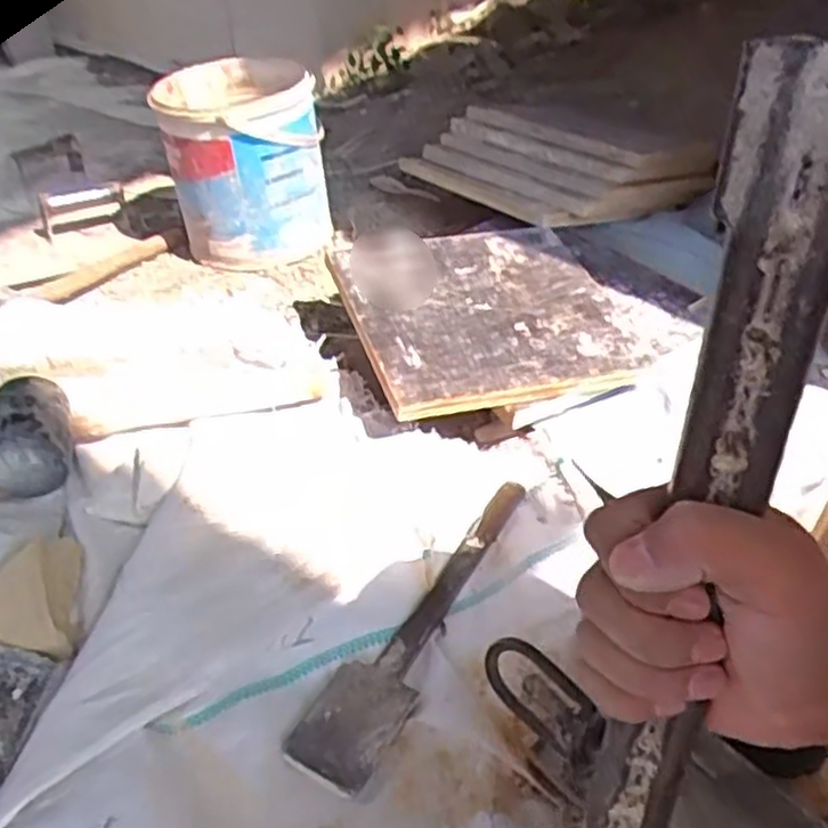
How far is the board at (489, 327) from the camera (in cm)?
79.9
